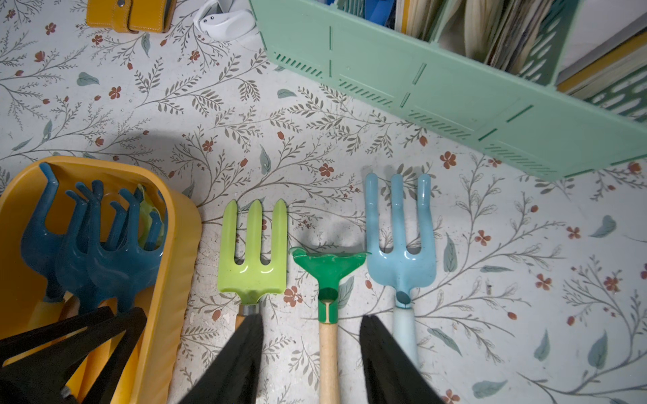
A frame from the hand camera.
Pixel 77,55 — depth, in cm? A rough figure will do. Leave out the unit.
30
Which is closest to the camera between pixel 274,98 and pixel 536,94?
pixel 536,94
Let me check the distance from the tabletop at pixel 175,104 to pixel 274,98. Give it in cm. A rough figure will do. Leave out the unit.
12
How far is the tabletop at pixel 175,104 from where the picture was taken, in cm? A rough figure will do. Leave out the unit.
28
